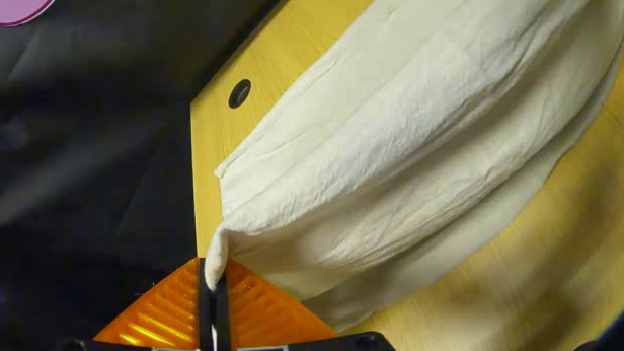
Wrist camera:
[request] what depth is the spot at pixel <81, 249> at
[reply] 22.6 inches.
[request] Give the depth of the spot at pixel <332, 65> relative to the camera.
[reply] 13.9 inches.
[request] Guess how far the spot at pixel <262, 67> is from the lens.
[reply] 18.5 inches.
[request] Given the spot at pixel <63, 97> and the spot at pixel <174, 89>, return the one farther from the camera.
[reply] The spot at pixel <174, 89>.
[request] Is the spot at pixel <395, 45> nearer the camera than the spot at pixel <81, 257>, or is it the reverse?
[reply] The spot at pixel <395, 45>.
